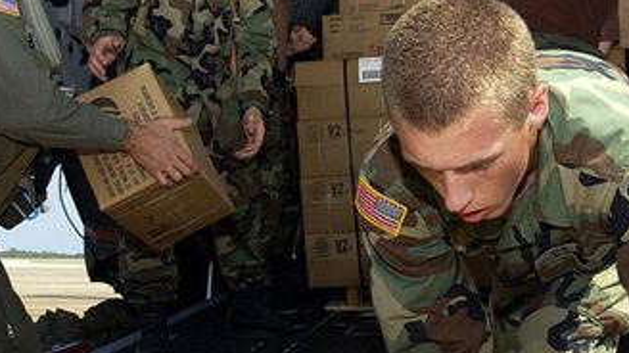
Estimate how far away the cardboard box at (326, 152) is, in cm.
425.0
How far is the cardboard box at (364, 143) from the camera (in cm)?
422.3
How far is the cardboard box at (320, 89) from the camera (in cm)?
424.2
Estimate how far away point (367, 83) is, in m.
4.21
